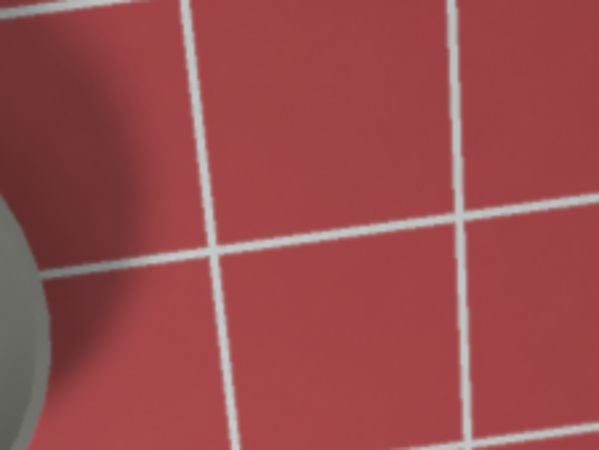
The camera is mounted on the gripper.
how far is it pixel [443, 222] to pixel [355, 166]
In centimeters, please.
2.5
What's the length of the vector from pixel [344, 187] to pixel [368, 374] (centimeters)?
4.7
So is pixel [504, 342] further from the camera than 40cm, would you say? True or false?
False.
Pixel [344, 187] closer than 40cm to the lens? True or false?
True.
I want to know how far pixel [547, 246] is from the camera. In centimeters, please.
24.1
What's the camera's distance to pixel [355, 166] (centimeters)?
22.8
